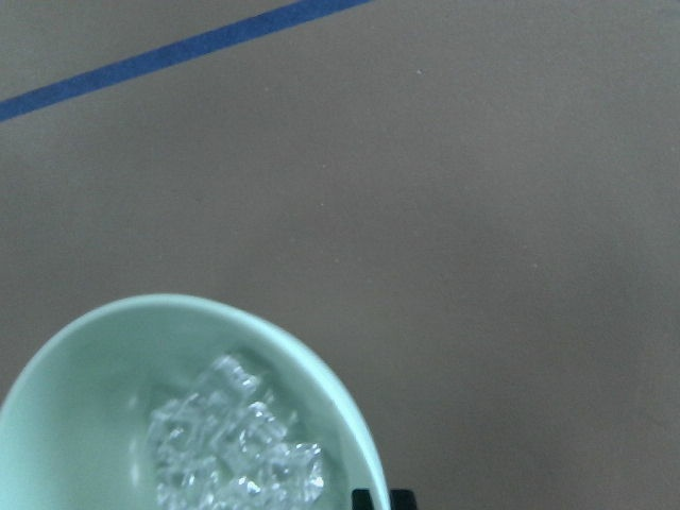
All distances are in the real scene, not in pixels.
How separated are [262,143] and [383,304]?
0.277 ft

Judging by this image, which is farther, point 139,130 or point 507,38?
point 139,130

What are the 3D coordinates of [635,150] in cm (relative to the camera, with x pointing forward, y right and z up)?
(17.5, 10.5, 3.7)

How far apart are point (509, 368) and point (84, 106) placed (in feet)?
0.719

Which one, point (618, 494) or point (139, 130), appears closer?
point (618, 494)

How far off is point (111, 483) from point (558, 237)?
195 millimetres

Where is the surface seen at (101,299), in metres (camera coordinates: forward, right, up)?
(0.221, -0.108, -0.021)

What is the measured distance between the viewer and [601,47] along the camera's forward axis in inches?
7.06

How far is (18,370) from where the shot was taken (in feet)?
0.755

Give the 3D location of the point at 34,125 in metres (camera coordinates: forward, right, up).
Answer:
(0.237, -0.148, 0.062)

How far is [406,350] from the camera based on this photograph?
0.189 m

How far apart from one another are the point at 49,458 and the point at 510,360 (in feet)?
0.577

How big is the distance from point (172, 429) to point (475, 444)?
0.385 ft

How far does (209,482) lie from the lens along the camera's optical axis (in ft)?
0.629

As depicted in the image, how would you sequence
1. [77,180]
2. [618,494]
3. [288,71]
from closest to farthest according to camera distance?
[618,494], [288,71], [77,180]

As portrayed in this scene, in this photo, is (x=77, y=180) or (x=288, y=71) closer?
(x=288, y=71)

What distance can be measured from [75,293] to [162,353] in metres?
0.065

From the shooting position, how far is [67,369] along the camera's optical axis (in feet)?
0.607

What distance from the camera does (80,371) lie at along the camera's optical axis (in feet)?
0.610

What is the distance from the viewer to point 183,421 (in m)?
0.195

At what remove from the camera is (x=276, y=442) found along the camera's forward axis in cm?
19.1

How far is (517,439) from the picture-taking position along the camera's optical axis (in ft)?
0.582

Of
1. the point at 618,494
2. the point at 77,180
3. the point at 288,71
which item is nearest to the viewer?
the point at 618,494
